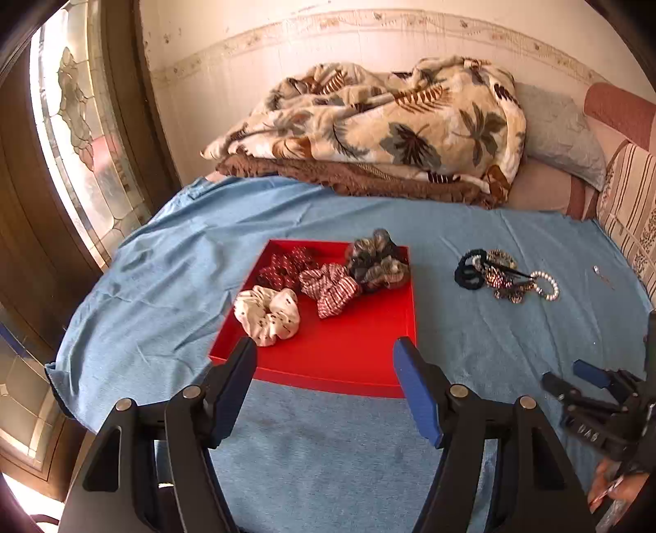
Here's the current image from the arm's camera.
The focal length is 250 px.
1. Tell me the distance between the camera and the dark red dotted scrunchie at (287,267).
36.5cm
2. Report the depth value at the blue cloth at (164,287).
40.6cm
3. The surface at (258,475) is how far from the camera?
19.0cm
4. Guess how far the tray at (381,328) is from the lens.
31.8cm
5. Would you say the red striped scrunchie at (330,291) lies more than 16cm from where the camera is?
yes
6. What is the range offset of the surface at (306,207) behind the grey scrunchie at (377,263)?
22.8cm
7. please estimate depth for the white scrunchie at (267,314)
32.0cm
